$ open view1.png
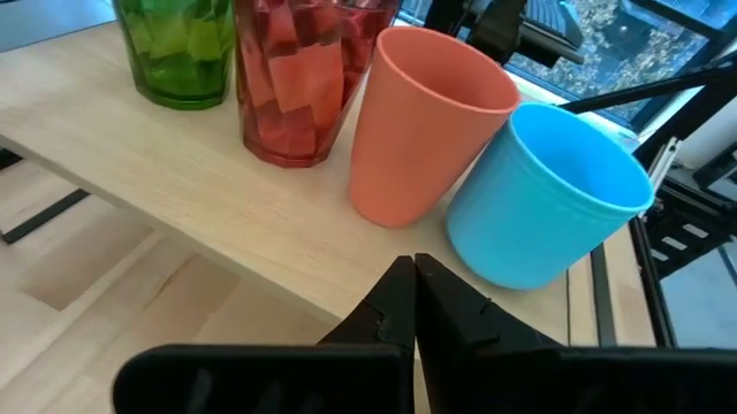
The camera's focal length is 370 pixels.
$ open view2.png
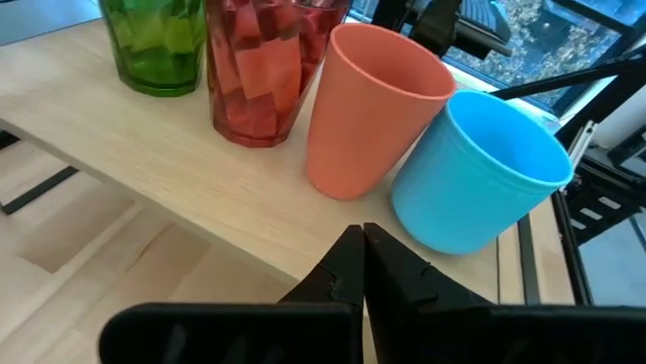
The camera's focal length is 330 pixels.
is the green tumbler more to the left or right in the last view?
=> left
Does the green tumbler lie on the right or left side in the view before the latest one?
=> left
